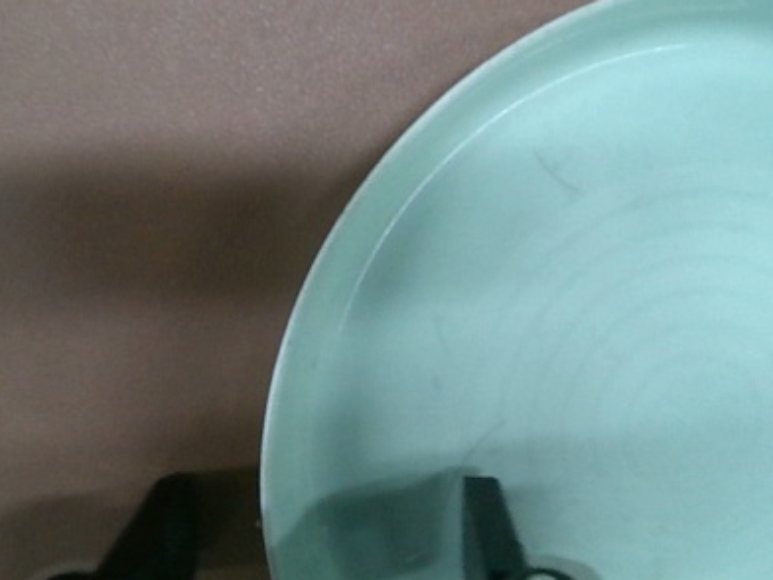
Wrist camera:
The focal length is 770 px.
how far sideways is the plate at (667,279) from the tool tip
I'd say 6.9 cm to the right.
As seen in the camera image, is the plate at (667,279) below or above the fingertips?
The plate at (667,279) appears above the fingertips in the camera image.
